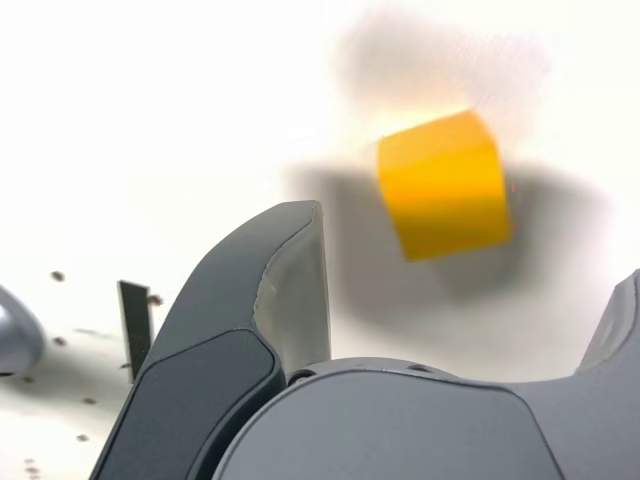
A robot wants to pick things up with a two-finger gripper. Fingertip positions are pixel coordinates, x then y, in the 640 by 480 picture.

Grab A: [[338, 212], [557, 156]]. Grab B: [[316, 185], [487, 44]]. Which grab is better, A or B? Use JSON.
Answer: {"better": "A", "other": "slips"}

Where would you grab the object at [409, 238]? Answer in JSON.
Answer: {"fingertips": [[362, 194], [519, 159]]}

